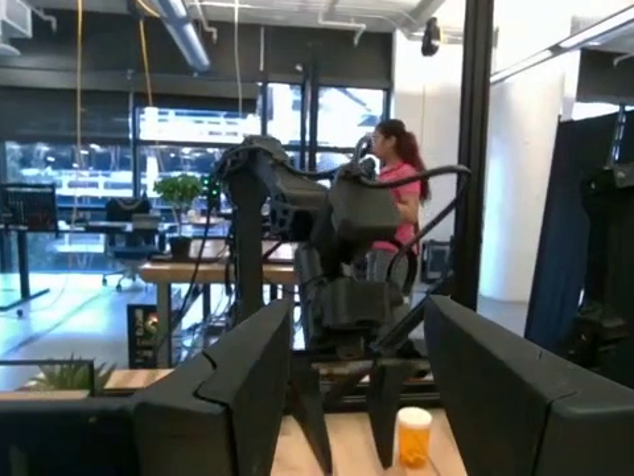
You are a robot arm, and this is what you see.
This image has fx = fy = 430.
Estimate depth: the spot at pixel <369, 455>.
(A) 0.59 meters (B) 0.88 meters
(A)
How much distance separates the camera from the spot at pixel <68, 294>?
(A) 4.22 meters (B) 2.04 meters
(A)
Okay, the spot at pixel <381, 97> versus the spot at pixel <288, 225>: which one's closer to the camera?
(A) the spot at pixel <381, 97> (B) the spot at pixel <288, 225>
(B)
In this picture, how far from the camera is the spot at pixel <27, 216>?
(A) 6.59 meters (B) 3.79 meters
(B)
How far do you reckon the spot at pixel <68, 294> is from the spot at pixel <381, 97>?
(A) 1.33 meters (B) 3.79 meters (C) 2.24 meters (D) 6.41 meters
(B)
the camera and the spot at pixel <403, 65> more than 7 meters apart?
(A) No (B) Yes
(A)
Checking: how far is the spot at pixel <258, 25> from my camera right now?
(A) 2.07 meters (B) 9.23 meters (C) 4.37 meters (D) 19.47 meters
(C)
